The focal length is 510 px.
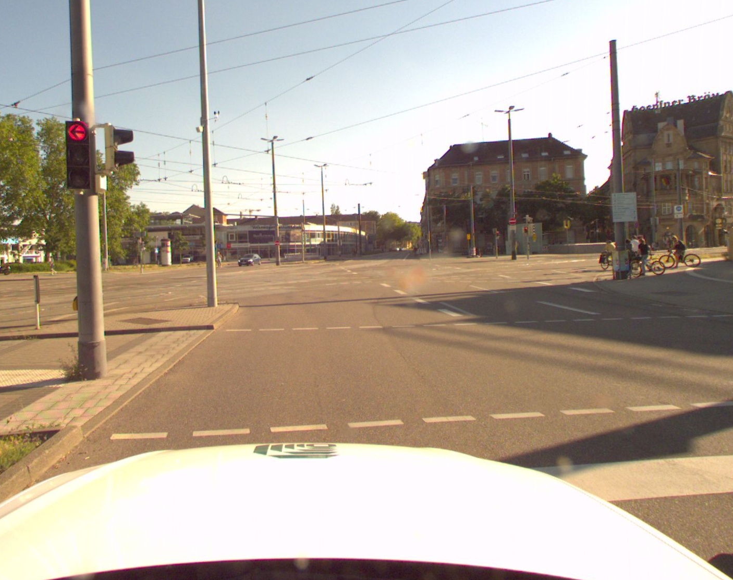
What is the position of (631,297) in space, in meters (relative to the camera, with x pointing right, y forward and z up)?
(8.11, 17.51, -0.15)

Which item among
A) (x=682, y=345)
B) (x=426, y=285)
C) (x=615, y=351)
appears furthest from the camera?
(x=426, y=285)

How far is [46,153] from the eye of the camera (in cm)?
6279

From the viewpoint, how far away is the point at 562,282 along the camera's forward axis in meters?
23.4

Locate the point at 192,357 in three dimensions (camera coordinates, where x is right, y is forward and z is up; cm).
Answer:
(-263, 735, -100)

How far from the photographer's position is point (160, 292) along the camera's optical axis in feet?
67.8

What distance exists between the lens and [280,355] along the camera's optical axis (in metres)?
7.62

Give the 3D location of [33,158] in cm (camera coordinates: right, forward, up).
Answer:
(-3648, 4953, 1400)

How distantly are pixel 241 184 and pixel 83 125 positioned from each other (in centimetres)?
2187

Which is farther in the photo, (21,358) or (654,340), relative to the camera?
(654,340)

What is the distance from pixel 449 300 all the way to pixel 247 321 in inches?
289

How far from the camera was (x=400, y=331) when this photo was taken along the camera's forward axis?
10352 mm

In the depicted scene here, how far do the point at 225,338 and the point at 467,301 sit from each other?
8.95m

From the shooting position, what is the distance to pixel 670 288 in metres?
19.1

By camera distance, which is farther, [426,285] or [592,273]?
[592,273]

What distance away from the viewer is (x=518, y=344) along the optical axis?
8.93m

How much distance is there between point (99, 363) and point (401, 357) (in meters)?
4.11

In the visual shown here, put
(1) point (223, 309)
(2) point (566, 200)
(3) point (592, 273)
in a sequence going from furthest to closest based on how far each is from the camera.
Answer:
(2) point (566, 200), (3) point (592, 273), (1) point (223, 309)

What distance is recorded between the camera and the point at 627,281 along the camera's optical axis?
22.9 m

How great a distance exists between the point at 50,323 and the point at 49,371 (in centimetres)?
590

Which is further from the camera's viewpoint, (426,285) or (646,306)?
(426,285)

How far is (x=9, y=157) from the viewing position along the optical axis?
47.3 metres

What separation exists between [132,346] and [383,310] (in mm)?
7227
